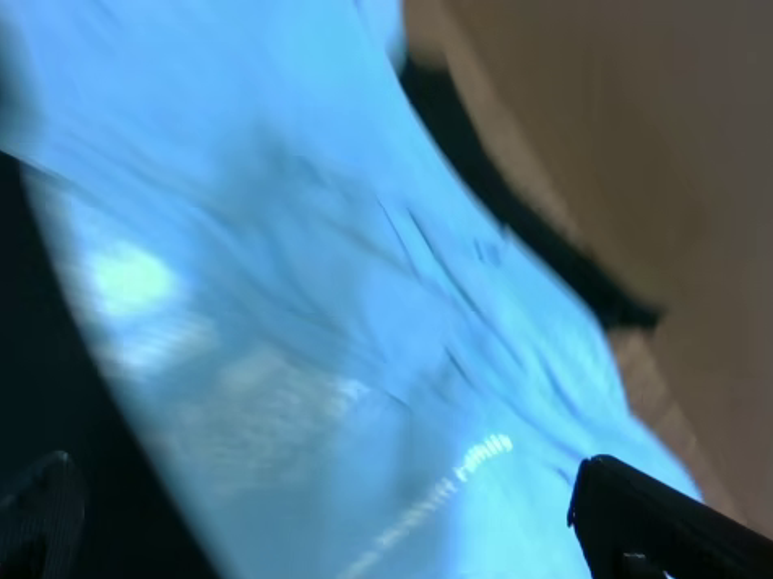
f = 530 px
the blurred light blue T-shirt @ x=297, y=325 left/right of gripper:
Left.
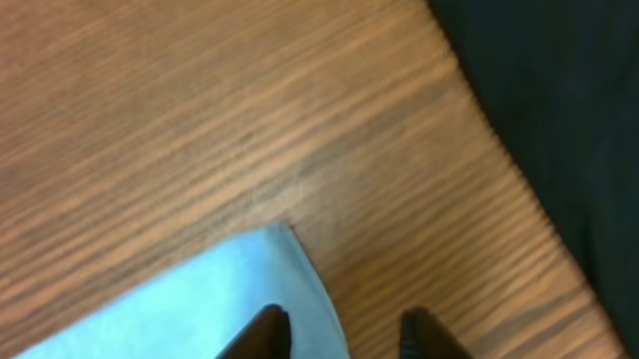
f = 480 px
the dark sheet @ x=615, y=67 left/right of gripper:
Right.
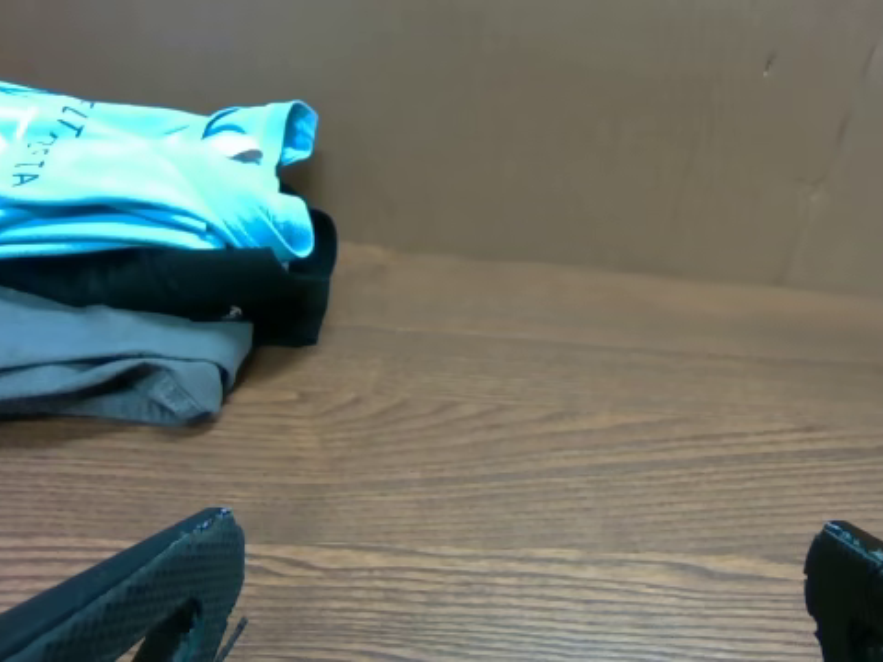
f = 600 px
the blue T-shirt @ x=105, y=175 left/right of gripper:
Left.
